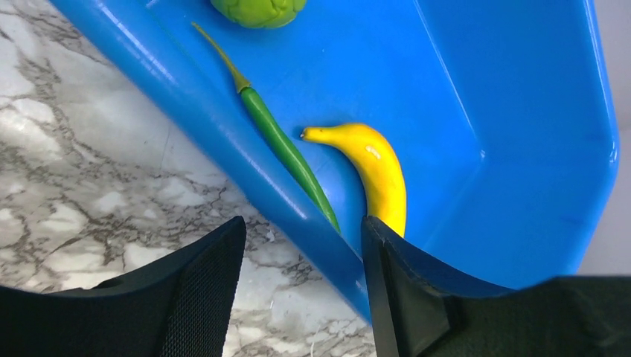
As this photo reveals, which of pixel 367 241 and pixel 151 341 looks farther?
pixel 367 241

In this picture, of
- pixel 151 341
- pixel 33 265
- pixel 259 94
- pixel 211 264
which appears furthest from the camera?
pixel 259 94

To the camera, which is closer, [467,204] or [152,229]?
[152,229]

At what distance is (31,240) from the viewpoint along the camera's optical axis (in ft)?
0.58

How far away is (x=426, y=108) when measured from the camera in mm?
339

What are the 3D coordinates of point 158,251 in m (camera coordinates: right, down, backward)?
(-0.106, 0.046, -0.211)

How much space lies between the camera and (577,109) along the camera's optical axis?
306 mm

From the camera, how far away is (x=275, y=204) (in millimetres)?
124

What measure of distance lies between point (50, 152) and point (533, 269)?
389 mm

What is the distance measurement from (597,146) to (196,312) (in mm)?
374

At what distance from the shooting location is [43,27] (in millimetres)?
172

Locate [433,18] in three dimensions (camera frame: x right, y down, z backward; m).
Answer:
(0.117, -0.167, -0.324)

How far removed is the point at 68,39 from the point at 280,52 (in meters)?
0.13

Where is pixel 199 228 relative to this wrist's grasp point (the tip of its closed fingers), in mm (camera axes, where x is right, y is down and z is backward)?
(-76, 14, -76)

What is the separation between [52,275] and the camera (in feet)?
0.60

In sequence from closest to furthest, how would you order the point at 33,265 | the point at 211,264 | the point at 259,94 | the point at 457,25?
the point at 211,264
the point at 33,265
the point at 259,94
the point at 457,25

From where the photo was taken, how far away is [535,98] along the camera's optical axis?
1.059 feet

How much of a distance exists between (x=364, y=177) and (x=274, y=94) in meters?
0.10

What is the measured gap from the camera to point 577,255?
289mm

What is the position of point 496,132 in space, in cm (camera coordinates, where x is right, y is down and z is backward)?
(20.5, -5.8, -36.8)

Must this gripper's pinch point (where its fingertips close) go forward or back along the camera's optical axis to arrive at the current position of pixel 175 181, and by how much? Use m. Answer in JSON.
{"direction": "forward", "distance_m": 0.064}

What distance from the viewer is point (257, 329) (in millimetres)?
255

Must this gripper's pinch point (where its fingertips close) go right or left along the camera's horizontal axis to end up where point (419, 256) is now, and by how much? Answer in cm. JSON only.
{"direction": "right", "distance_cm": 3.7}

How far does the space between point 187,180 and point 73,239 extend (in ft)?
0.24

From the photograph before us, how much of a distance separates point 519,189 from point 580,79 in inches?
4.54

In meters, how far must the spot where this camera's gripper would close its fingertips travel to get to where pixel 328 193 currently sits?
0.13

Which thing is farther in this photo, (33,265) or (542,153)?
(542,153)
